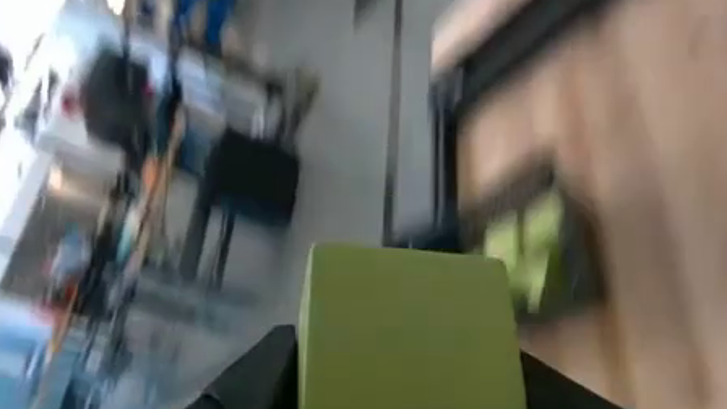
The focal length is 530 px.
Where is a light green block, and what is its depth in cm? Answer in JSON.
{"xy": [412, 398], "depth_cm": 7.4}
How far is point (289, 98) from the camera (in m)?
4.472
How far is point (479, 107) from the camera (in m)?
0.542
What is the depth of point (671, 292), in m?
0.309
